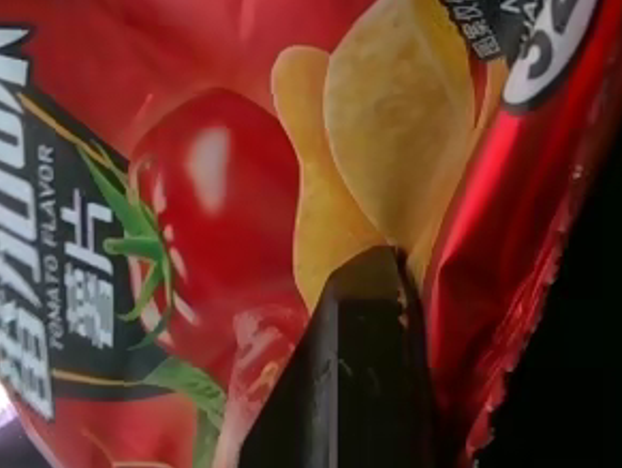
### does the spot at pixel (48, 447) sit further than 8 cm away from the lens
yes

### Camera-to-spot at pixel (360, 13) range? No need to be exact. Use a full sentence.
The distance from the camera to the spot at pixel (360, 13) is 8 cm.

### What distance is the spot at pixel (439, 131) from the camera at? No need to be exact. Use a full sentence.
The photo places the spot at pixel (439, 131) at a depth of 8 cm.

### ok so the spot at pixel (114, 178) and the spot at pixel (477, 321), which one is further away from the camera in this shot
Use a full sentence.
For the spot at pixel (114, 178) versus the spot at pixel (477, 321), the deeper object is the spot at pixel (114, 178).

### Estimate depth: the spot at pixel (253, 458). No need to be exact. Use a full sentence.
The spot at pixel (253, 458) is at a depth of 7 cm.

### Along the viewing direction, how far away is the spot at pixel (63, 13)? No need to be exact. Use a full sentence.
The spot at pixel (63, 13) appears at a camera distance of 13 cm.

